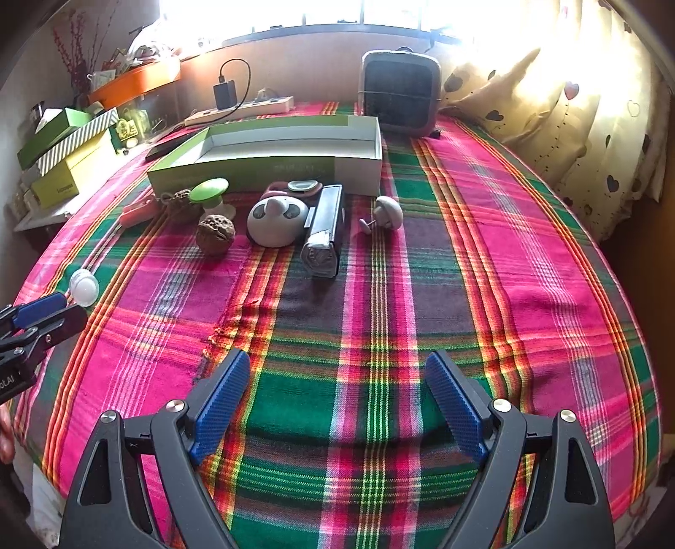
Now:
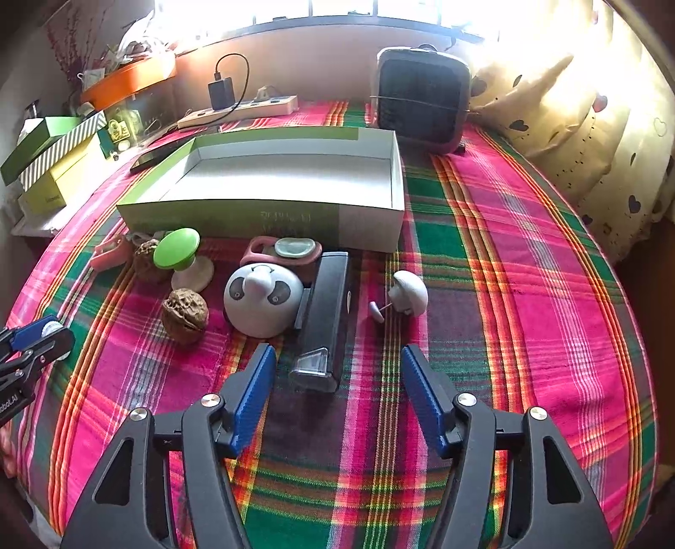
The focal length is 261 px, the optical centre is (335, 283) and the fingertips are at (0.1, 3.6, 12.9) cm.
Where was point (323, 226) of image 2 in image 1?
[323, 174]
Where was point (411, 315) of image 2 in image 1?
[392, 228]
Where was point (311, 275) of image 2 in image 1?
[315, 201]
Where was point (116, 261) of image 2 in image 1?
[144, 216]
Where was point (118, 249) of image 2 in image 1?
[147, 206]
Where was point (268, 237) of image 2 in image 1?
[281, 182]
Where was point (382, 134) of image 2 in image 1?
[367, 119]
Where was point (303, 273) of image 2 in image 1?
[309, 201]
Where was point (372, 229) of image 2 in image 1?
[361, 175]
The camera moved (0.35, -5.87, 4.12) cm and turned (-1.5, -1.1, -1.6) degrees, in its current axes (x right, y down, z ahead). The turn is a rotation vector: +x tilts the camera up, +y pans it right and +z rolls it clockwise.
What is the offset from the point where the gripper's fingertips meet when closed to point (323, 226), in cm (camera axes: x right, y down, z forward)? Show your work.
In image 1: (323, 174)
Lens distortion: too large to triangulate
Depth by eye ≈ 15.7 cm
Right of the camera = (x - centre x) · depth / focal length = (323 - 335) · 15.7 / 261 = -0.7 cm
Down from the camera = (y - centre y) · depth / focal length = (226 - 283) · 15.7 / 261 = -3.4 cm
From the fingertips = (right, down, depth) - fingertips = (-0.7, -3.4, 15.7) - (0.1, 3.6, 12.9) = (-0.8, -7.0, 2.8) cm
Between the fingers? no
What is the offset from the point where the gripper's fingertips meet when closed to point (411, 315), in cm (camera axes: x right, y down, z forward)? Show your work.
In image 1: (392, 228)
Lens distortion: small
Without the rotation = (392, 228) rotated by (1.5, 1.1, 1.6) degrees = (399, 222)
Disparity in y = 222 - 315 = -93 px
Pixels from centre = 222 - 283 = -61 px
Depth = (focal length · move down - pixels from centre · move ahead) / disparity = (261 · (-5.87) - (-61) · 4.12) / (-93) = (-1532.07 - (-251.32)) / (-93) = -1280.75 / (-93) = 13.8 cm
Right of the camera ≈ 4.2 cm
Down from the camera ≈ 1.7 cm
From the fingertips = (right, down, depth) - fingertips = (4.2, 1.7, 13.8) - (0.1, 3.6, 12.9) = (4.1, -1.9, 0.9) cm
Between the fingers? maybe
